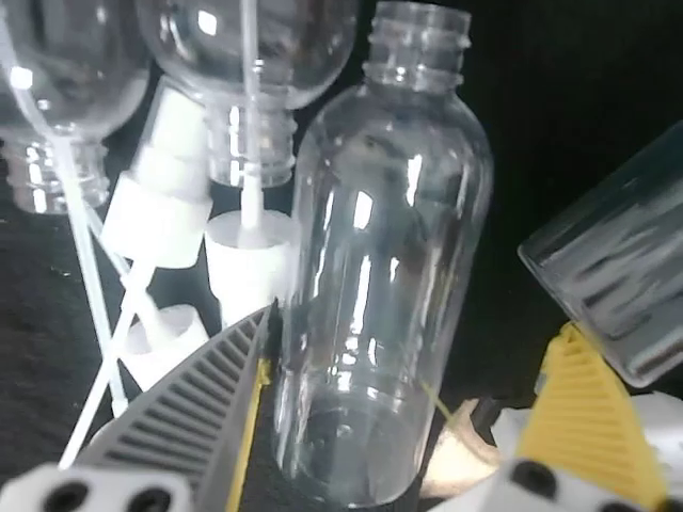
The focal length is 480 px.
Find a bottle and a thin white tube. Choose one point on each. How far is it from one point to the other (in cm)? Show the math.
Bottle: pixel (395, 168), depth ≈ 9.7 cm
Thin white tube: pixel (65, 165), depth ≈ 10.8 cm
Gap in the image plane ≈ 7.2 cm
Depth gap = 10.8 - 9.7 = 1.1 cm
Straight-line distance = sqrt(gap in the image plane^2 + depth gap^2) = sqrt(7.2^2 + 1.1^2) = 7.3 cm
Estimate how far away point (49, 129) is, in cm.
10.2
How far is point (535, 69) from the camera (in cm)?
12.1
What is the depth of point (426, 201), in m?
0.10
